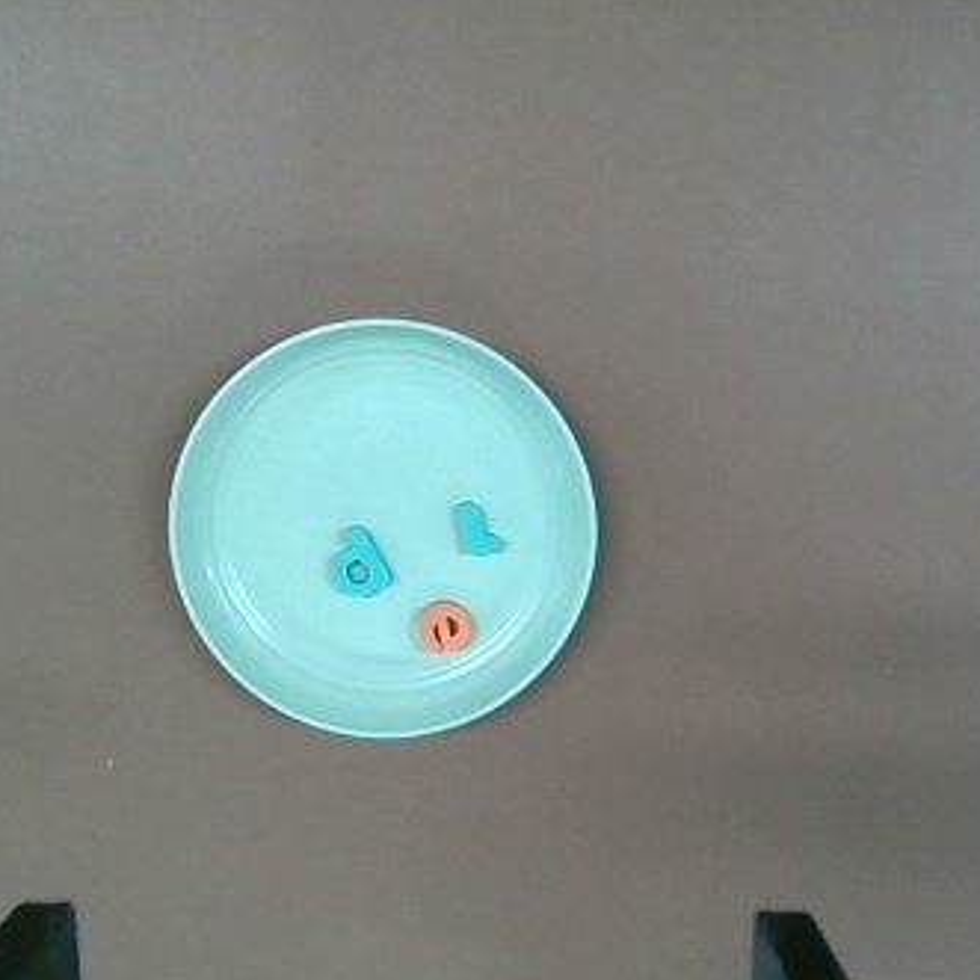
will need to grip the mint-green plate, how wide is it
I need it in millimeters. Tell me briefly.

Close to 199 millimetres.

